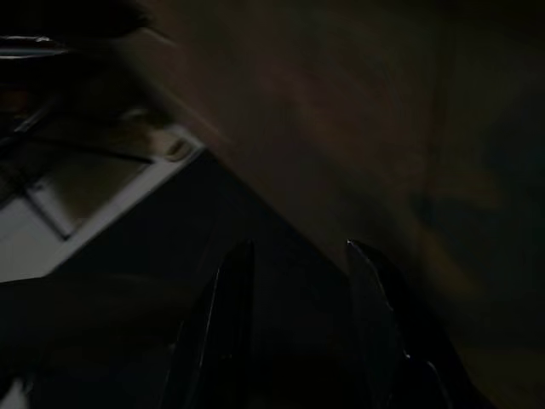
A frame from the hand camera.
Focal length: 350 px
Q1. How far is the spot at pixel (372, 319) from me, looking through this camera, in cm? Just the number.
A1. 8.5

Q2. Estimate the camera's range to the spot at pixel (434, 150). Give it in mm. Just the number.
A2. 194

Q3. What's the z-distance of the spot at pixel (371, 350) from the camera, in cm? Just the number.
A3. 8.5

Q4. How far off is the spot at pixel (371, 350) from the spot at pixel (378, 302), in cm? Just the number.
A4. 1.4

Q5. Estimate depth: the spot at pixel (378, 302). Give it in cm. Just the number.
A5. 8.2

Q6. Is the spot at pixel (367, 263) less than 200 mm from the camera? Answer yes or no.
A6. Yes

